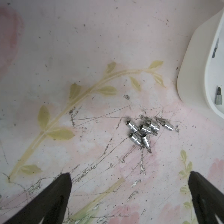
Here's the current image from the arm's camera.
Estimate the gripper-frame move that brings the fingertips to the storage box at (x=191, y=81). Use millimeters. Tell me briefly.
It's 87 mm to the right, 40 mm up and 114 mm forward.

